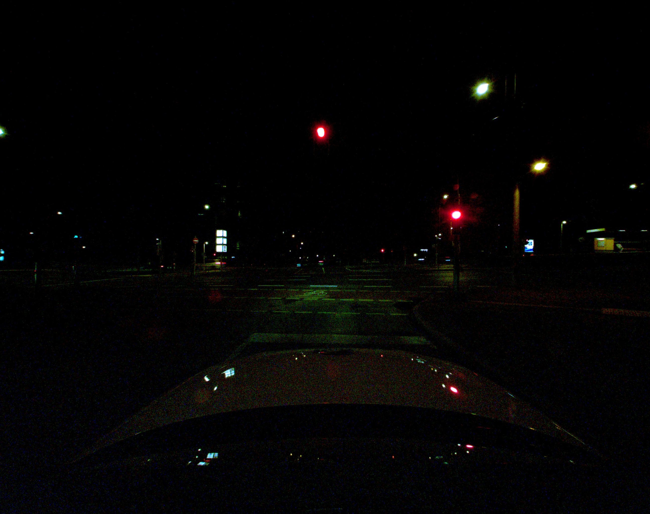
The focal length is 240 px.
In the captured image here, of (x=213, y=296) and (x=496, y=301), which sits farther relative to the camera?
(x=213, y=296)

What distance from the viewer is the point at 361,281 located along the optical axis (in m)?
15.6

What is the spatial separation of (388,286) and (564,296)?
6.81 metres

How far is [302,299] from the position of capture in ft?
29.5

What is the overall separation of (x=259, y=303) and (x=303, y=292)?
2.83m

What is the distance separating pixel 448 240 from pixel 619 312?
152 ft

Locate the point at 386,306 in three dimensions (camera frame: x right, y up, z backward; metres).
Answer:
(1.83, -1.62, -7.84)

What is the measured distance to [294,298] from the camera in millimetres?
9190

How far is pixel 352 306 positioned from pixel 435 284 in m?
7.87

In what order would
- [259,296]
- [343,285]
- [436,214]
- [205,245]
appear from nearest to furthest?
[259,296] < [343,285] < [436,214] < [205,245]

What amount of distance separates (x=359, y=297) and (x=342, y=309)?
8.09 feet

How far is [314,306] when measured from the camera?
7.82 m

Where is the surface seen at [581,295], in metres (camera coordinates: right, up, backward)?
(8.61, -1.33, -8.32)

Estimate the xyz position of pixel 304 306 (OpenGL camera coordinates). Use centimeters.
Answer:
(-81, -162, -789)

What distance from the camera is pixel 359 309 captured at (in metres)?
7.39

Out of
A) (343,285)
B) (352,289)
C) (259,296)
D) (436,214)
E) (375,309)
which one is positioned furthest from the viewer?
(436,214)

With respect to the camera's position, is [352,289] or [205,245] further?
[205,245]

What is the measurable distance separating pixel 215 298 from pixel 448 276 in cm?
1545

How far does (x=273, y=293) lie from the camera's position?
35.3ft

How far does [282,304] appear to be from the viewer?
26.8ft

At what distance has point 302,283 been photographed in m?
14.5

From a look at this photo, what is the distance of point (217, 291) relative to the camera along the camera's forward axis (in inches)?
444

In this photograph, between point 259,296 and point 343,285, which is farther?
point 343,285
